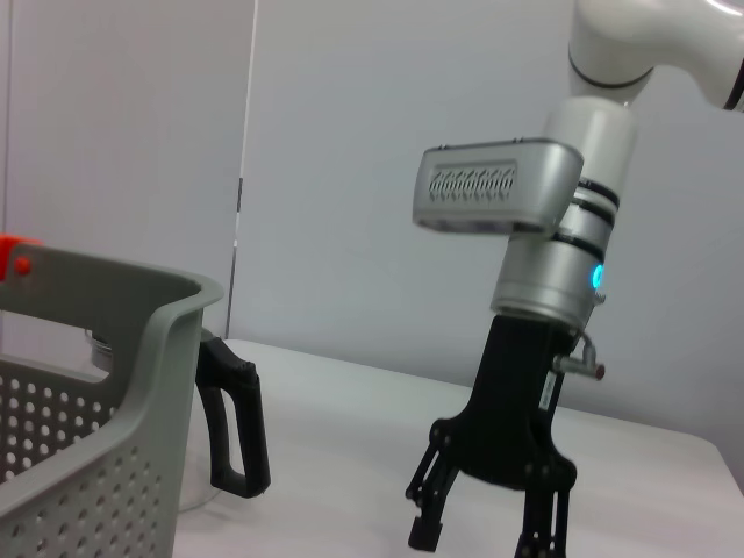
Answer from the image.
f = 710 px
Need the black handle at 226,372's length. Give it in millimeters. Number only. 109
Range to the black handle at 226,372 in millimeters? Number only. 469
